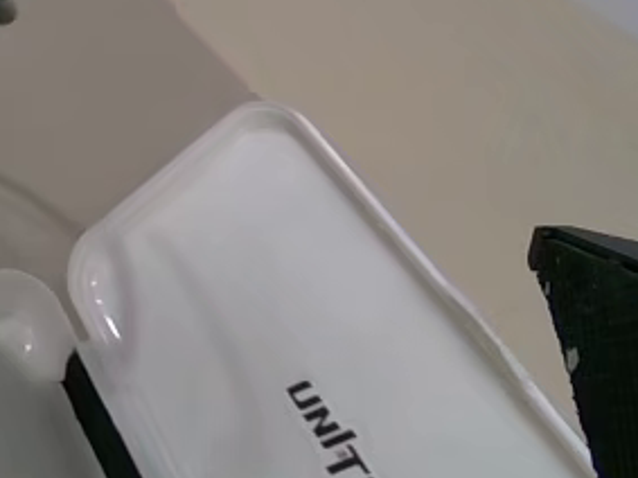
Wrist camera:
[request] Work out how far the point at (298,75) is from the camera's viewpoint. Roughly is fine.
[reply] The distance between the lens and the point at (298,75) is 49 cm.
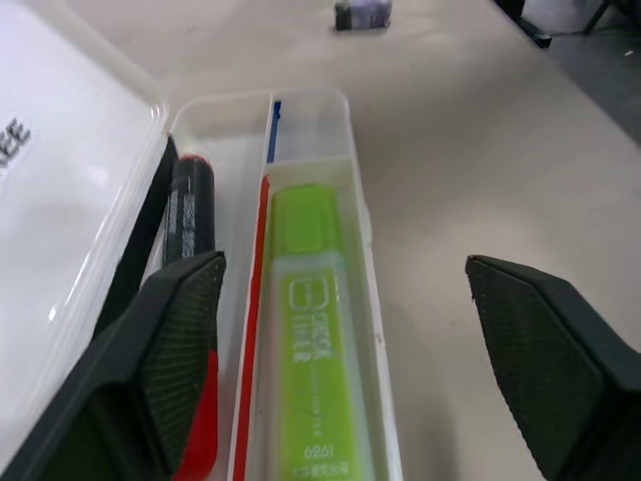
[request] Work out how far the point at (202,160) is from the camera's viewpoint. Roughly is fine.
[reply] The distance between the lens and the point at (202,160) is 17 cm.
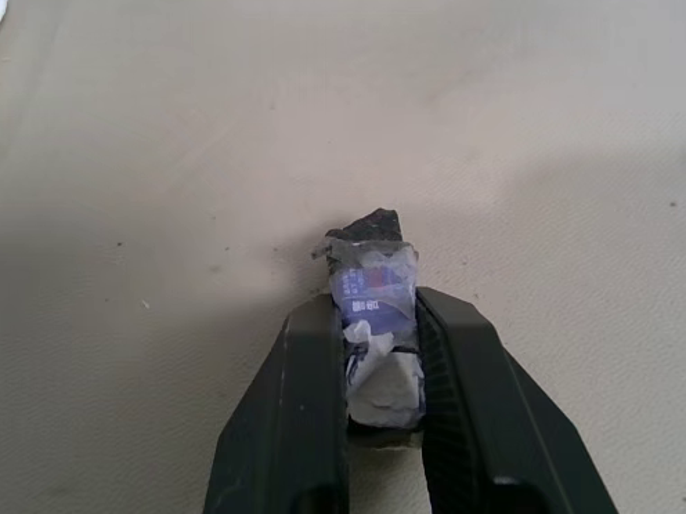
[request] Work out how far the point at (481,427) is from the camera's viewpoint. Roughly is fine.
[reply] The distance between the lens and the point at (481,427) is 6 cm.
